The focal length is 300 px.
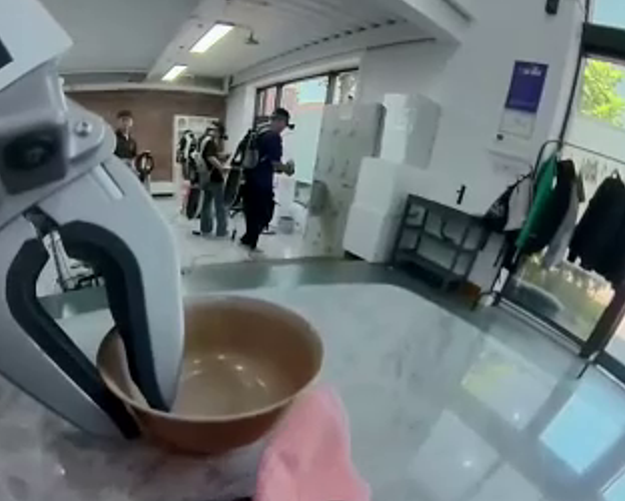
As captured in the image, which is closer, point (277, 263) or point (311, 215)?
point (277, 263)

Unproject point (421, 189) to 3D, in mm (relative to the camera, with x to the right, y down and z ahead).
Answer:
(1107, -657, 3171)

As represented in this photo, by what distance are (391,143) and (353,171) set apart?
0.54m

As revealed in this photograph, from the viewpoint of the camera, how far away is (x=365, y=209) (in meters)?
3.30

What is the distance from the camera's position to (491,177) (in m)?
2.57

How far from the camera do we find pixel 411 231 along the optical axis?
313.3cm

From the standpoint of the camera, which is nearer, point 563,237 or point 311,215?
point 563,237

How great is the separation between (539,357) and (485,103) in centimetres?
219.4

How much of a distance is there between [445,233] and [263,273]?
67.31 inches

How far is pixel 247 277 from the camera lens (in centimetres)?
246.3

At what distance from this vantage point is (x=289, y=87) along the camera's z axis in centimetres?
565.7

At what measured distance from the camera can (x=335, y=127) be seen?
3698 mm

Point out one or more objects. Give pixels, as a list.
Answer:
- pink cloth (293, 499)

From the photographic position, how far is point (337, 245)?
3.73m

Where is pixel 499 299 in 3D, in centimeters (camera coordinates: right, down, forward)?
(180.9, 37.4, 269.3)

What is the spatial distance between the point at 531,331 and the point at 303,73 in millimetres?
4932

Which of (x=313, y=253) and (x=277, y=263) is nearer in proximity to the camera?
(x=277, y=263)

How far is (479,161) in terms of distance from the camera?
8.763 feet
